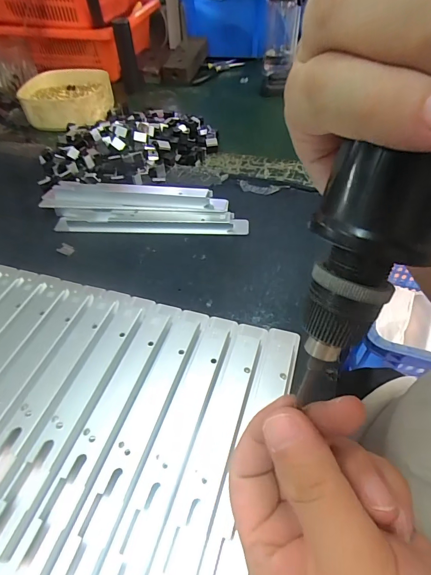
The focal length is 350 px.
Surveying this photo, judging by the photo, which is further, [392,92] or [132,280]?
[132,280]

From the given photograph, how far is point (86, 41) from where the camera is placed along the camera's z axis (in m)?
0.643

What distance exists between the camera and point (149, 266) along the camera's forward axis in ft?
1.157

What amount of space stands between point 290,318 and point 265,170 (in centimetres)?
25.8

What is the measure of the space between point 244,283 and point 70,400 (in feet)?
0.584

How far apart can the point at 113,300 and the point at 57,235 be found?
138mm

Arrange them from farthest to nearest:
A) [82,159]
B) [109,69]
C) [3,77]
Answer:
1. [109,69]
2. [3,77]
3. [82,159]

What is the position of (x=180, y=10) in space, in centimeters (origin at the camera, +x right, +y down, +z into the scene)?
(-7.2, -57.4, 73.7)

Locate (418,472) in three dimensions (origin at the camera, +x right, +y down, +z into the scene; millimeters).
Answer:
(123, 112, 214)

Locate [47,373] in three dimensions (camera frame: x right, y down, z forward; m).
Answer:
(-0.127, 0.065, 0.259)

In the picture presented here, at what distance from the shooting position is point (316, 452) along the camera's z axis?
13.8 centimetres

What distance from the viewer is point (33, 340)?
0.279 m

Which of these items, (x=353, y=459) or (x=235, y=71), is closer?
(x=353, y=459)

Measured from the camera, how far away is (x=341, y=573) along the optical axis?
12.1 centimetres

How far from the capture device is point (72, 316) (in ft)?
0.965

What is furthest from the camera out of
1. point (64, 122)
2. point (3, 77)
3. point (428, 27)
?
point (3, 77)

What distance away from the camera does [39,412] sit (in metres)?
0.238

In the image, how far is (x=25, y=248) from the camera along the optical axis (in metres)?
0.379

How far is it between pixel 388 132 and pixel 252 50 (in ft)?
3.105

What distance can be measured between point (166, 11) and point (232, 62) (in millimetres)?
205

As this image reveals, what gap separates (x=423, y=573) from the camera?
0.121m

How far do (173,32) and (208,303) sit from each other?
2.426ft

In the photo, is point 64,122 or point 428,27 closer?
point 428,27
